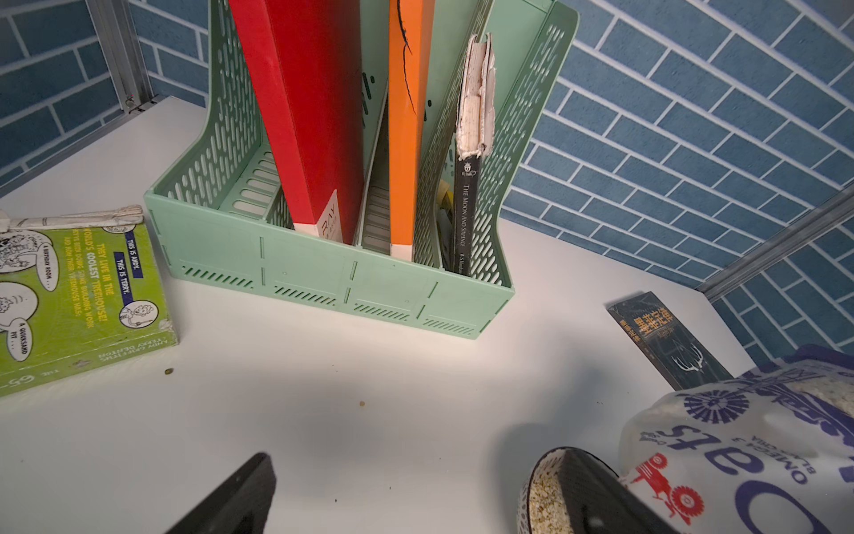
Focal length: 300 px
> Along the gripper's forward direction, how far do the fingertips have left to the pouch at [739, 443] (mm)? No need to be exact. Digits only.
48
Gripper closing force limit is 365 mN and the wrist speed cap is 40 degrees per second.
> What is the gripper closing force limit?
The gripper closing force limit is 365 mN.
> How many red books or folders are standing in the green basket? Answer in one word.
One
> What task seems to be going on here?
The gripper seems to be handling a cup of oats beside an oats bag, perhaps to pick it up or pour it.
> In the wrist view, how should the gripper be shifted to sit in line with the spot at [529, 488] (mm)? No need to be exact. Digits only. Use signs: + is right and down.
[+83, +137]
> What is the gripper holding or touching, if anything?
The right finger is at the rim of a cup of oats and may be gripping it, while the left finger is outside the cup.
